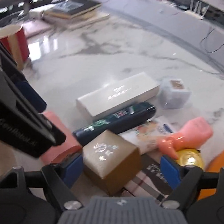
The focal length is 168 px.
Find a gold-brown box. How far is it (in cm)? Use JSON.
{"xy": [111, 159], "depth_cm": 18.3}
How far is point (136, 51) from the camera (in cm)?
45.8
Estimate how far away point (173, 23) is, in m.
1.554
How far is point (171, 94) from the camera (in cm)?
29.8
